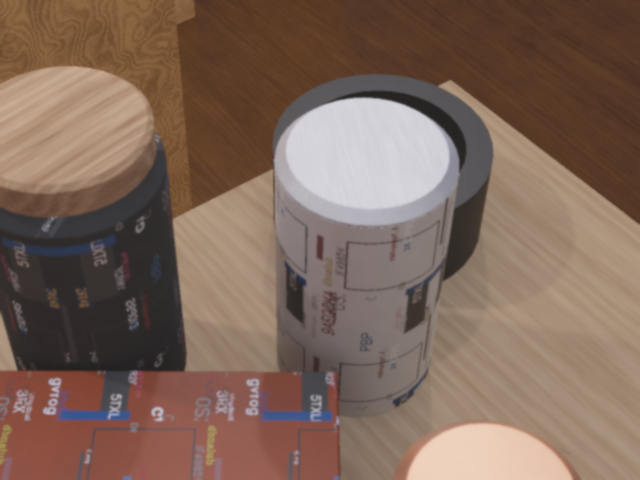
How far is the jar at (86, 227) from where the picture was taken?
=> 0.376 meters
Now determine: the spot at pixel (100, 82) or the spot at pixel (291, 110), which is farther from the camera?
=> the spot at pixel (291, 110)
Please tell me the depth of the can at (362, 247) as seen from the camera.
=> 0.391 meters
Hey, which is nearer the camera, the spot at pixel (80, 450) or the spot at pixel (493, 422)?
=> the spot at pixel (493, 422)
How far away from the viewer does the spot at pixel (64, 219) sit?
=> 0.374 meters
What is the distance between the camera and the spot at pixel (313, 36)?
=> 2.003 meters
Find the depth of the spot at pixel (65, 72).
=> 0.402 meters
